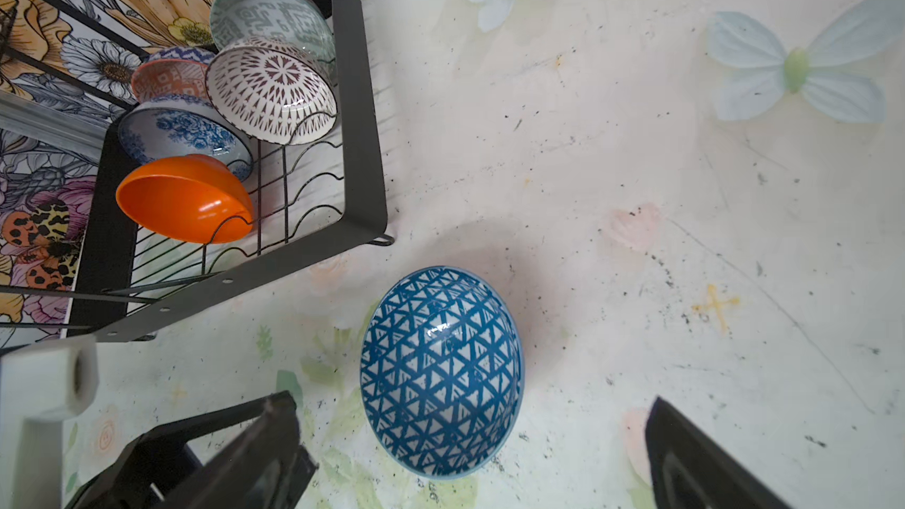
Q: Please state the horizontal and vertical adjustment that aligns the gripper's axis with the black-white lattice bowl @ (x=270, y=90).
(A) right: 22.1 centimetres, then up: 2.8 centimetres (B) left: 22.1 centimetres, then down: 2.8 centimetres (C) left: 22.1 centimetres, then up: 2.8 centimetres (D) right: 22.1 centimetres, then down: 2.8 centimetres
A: C
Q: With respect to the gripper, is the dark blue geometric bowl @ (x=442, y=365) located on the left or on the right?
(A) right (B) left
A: B
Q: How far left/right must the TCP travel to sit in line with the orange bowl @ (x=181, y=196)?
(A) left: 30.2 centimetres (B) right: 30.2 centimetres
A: A
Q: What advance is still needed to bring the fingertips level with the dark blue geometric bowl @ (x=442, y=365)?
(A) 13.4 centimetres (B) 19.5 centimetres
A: A
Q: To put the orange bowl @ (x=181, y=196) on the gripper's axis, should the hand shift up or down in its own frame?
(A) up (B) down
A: B
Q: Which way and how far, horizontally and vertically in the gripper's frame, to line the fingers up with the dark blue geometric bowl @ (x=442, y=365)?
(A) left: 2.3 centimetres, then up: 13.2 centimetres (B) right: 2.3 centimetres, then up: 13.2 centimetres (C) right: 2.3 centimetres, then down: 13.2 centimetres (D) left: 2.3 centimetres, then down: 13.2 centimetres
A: D
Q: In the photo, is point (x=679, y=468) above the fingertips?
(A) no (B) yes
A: A
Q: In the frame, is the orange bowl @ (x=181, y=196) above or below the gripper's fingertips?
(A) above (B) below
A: A
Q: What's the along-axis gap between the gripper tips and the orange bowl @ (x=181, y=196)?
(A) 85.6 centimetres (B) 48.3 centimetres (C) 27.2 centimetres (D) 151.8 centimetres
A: C
